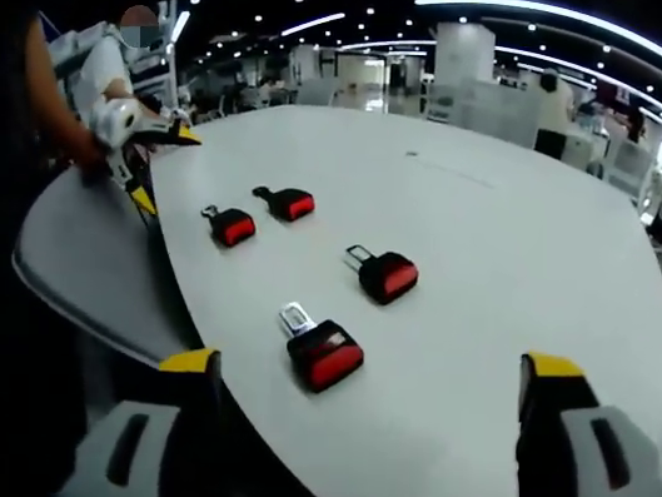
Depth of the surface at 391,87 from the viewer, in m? 5.071 metres
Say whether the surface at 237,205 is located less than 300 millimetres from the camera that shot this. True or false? false
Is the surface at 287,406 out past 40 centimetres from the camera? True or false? false
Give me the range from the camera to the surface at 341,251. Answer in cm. 33.3 centimetres
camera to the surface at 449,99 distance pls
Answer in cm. 253.9 centimetres
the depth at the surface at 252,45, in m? 4.642 metres
